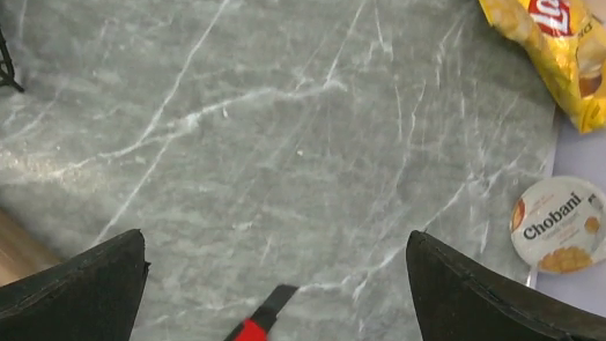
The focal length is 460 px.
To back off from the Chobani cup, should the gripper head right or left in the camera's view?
left
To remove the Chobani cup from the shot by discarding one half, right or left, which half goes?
right
